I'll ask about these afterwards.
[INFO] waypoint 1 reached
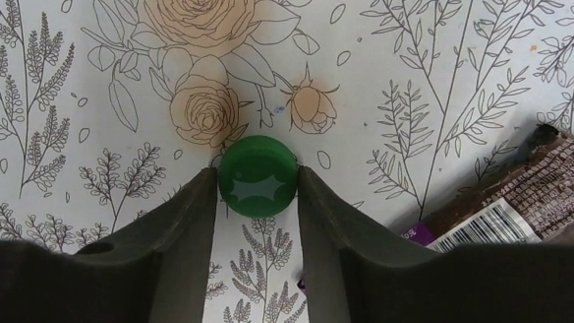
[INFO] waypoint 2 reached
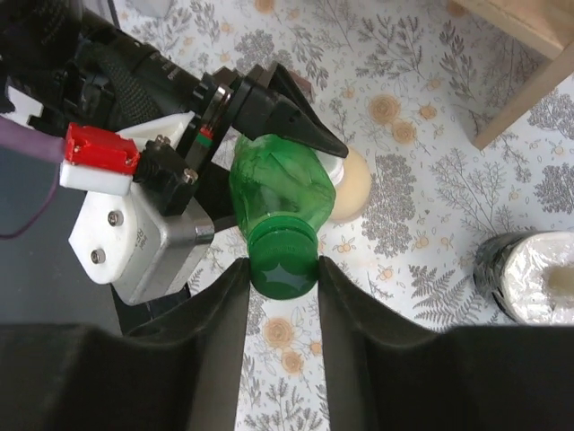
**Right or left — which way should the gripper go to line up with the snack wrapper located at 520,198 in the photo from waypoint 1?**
Right

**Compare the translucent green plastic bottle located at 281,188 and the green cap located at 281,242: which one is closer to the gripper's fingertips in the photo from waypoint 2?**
The green cap

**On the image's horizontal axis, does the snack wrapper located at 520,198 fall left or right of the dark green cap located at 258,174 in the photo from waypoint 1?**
Right

